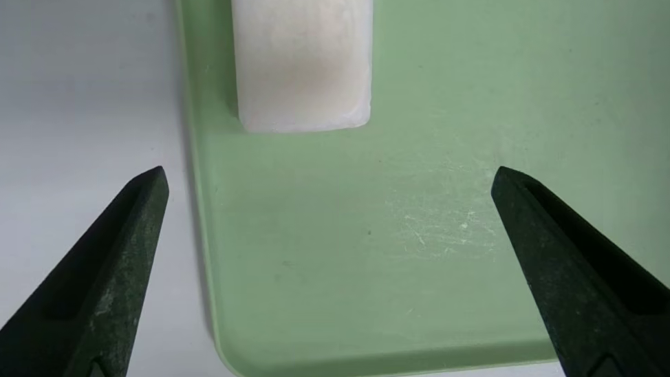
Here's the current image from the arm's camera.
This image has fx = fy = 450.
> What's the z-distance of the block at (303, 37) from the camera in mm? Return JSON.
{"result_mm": 187}
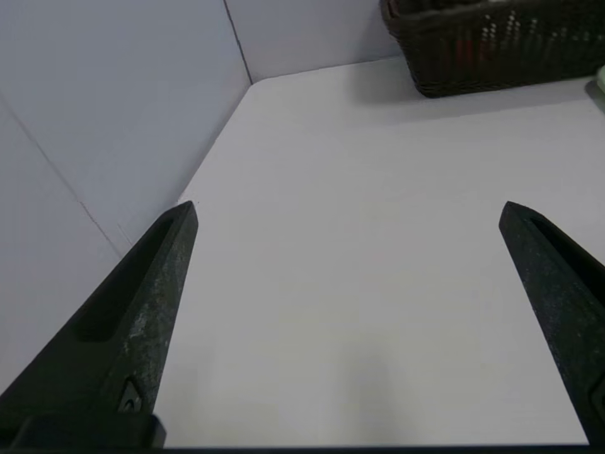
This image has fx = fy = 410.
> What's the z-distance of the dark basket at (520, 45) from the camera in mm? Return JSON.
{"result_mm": 397}
